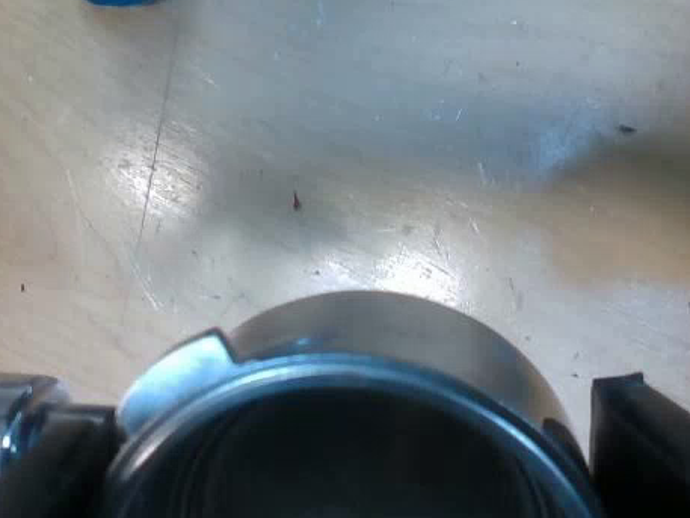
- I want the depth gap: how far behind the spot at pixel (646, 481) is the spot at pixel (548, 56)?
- In this image, the spot at pixel (548, 56) is behind the spot at pixel (646, 481) by roughly 16.4 centimeters.
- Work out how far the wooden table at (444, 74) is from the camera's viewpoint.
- The distance from the camera to the wooden table at (444, 74) comes out to 27.1 centimeters.
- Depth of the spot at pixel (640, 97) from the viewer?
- The spot at pixel (640, 97) has a depth from the camera of 25.3 centimeters.
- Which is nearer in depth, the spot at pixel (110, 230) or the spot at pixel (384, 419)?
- In this photo, of the spot at pixel (110, 230) and the spot at pixel (384, 419), the one closer to the camera is the spot at pixel (384, 419).
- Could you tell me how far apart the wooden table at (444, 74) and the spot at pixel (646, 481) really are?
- The direct distance between the wooden table at (444, 74) and the spot at pixel (646, 481) works out to 19.1 centimeters.
